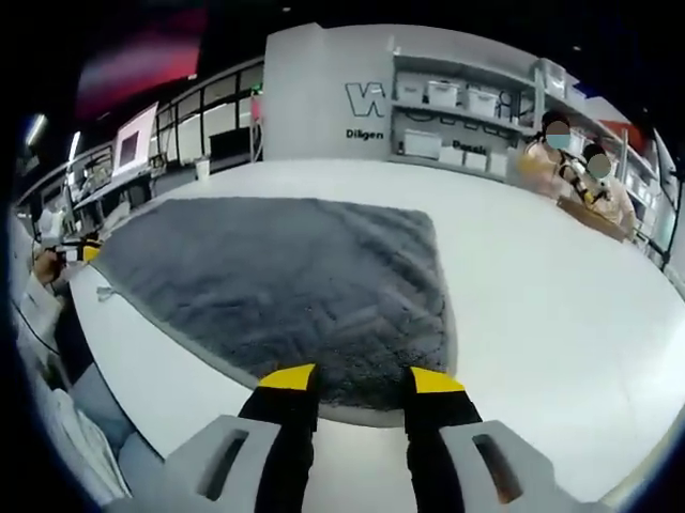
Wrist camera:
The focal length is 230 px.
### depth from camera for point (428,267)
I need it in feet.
About 0.7 ft.

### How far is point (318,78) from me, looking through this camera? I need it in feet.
About 6.9 ft.

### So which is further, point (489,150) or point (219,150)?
Point (219,150).

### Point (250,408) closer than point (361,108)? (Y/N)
Y.

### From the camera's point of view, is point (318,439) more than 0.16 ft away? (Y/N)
Y.

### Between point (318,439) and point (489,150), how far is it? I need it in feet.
About 9.9 ft.

